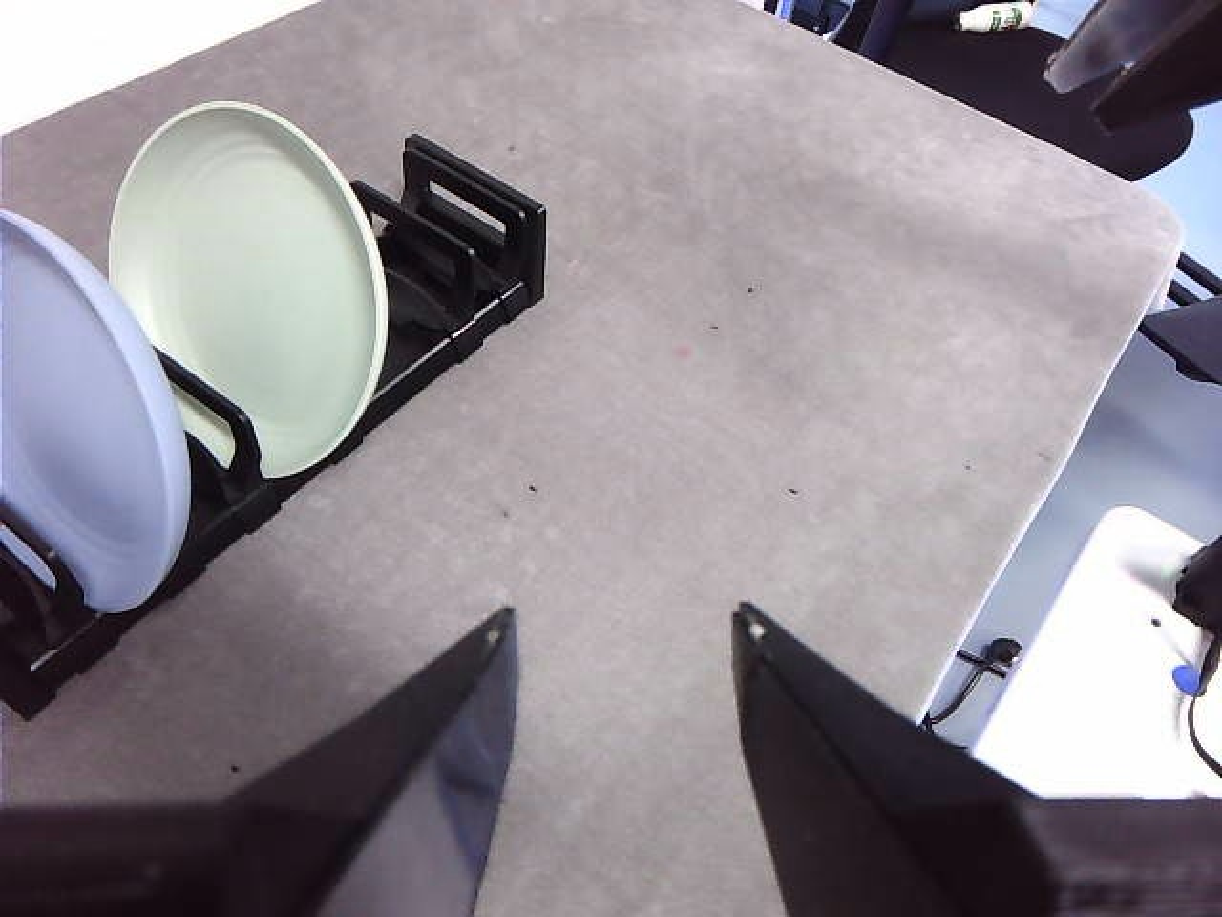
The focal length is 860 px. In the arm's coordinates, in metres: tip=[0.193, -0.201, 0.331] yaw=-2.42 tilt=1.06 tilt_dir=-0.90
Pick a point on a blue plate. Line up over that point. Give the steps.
Blue plate: at (75, 438)
Spot straight below the gripper: below the picture
Error right in the picture: about -0.255 m
Error up in the picture: about 0.224 m
Picture right, in the arm's axes = (cos(yaw), sin(yaw)) = (cos(-2.42), sin(-2.42)) = (-0.751, -0.661)
Picture up, in the arm's axes = (-sin(yaw), cos(yaw)) = (0.661, -0.751)
Move = error right * picture right + error up * picture up = -0.255 * (-0.751, -0.661) + 0.224 * (0.661, -0.751) = (0.340, 0.000) m
Goal = tip + move = (0.193, -0.201) + (0.340, 0.000) = (0.533, -0.201) m
Length of the move = sqrt(0.340^2 + 0.000^2) = 0.340 m
Lined up before the move (within 0.02 m)? 0.340 >= 0.02, so no
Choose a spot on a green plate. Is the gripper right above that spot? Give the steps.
Green plate: at (249, 276)
Spot straight below the gripper: below the picture
Error right in the picture: about -0.193 m
Error up in the picture: about 0.329 m
Picture right, in the arm's axes = (cos(yaw), sin(yaw)) = (cos(-2.42), sin(-2.42)) = (-0.751, -0.661)
Picture up, in the arm's axes = (-sin(yaw), cos(yaw)) = (0.661, -0.751)
Move = error right * picture right + error up * picture up = -0.193 * (-0.751, -0.661) + 0.329 * (0.661, -0.751) = (0.362, -0.120) m
Goal = tip + move = (0.193, -0.201) + (0.362, -0.120) = (0.555, -0.321) m
Length of the move = sqrt(0.362^2 + (-0.120)^2) = 0.381 m
Lined up (within 0.02 m)? 0.381 >= 0.02, so no
